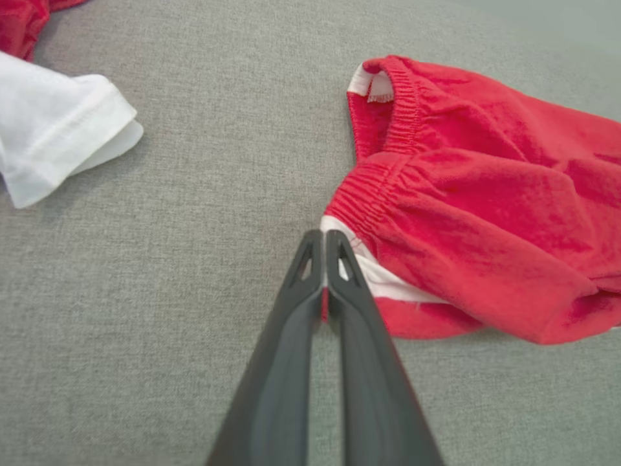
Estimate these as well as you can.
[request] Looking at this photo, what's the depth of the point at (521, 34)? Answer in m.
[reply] 0.343
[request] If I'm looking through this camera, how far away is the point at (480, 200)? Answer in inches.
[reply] 6.1
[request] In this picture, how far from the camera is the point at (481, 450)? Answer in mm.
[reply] 162
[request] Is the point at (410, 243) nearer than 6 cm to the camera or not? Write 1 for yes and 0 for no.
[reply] 0
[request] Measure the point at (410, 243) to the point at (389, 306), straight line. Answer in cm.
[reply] 2.9
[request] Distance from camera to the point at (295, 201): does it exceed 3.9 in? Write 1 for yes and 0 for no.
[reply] 1
